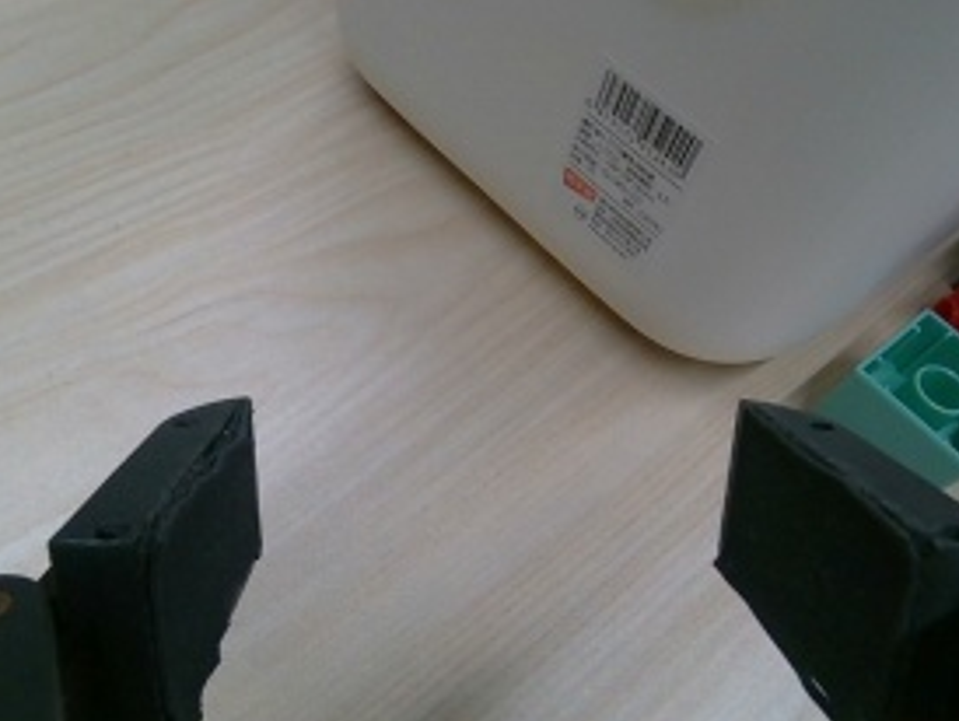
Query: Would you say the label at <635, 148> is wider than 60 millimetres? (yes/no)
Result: No.
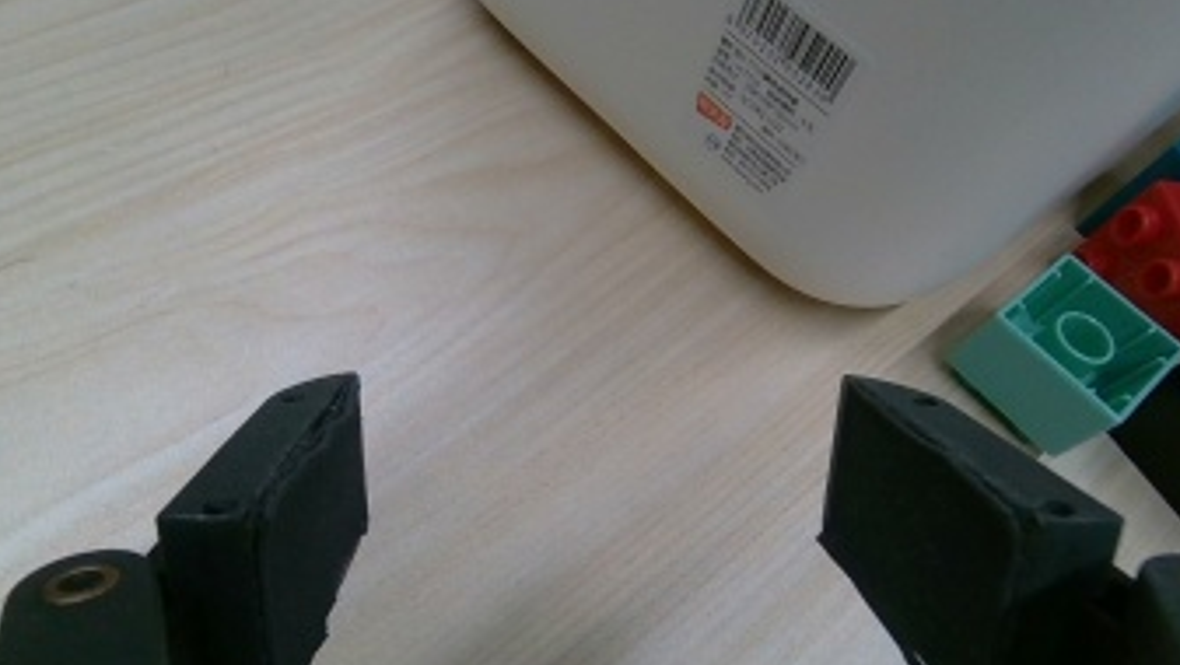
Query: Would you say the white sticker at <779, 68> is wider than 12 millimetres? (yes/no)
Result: Yes.
